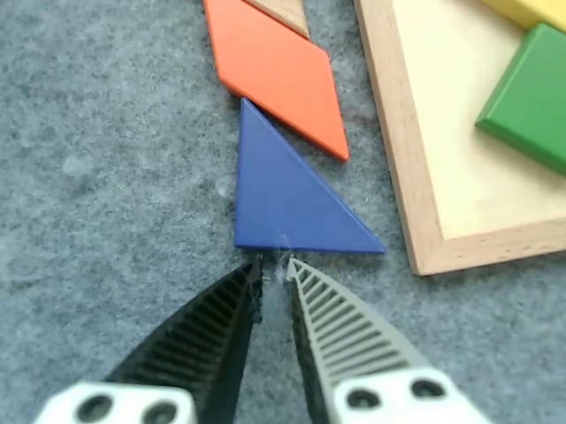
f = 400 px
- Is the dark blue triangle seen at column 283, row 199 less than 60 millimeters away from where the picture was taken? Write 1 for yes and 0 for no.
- 0
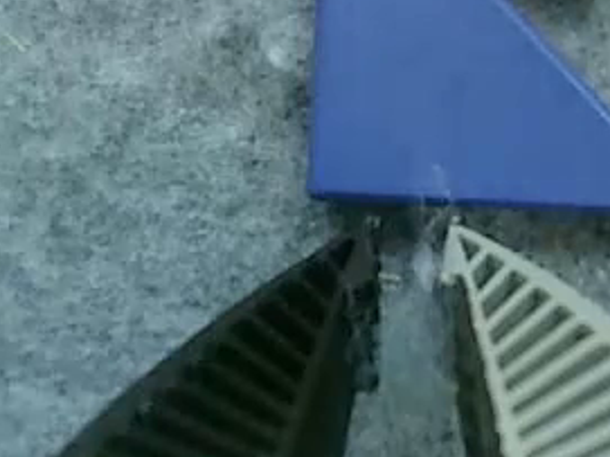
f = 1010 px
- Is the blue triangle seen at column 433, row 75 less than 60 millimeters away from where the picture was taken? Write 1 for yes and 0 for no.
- 0
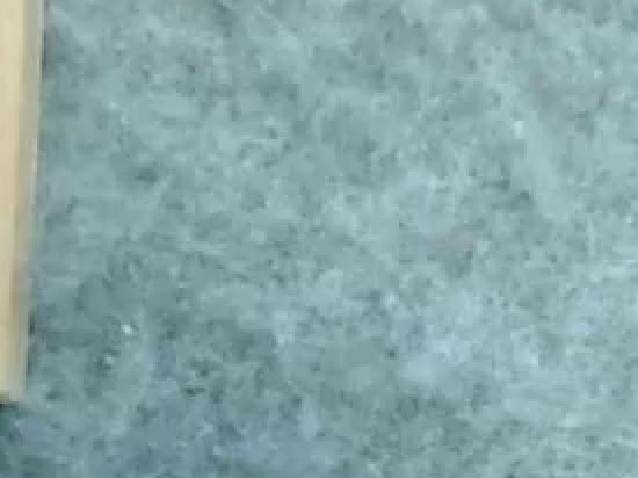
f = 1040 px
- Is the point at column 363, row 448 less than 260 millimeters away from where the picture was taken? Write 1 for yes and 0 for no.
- 1
